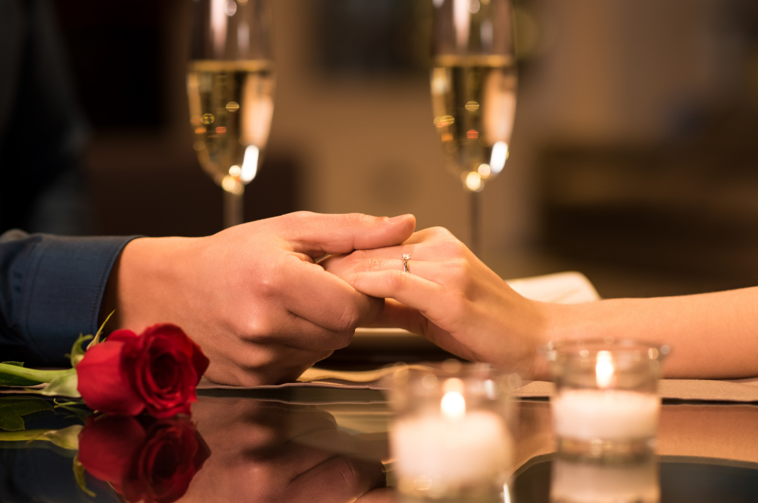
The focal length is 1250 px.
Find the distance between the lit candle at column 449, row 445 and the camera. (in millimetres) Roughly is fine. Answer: 523 mm
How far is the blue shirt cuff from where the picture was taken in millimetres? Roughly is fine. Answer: 823 mm
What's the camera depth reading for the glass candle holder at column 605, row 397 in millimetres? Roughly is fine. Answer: 572 mm
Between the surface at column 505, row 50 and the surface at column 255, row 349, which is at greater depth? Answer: The surface at column 505, row 50
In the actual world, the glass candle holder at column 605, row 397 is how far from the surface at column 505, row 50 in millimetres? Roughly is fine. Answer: 416 mm
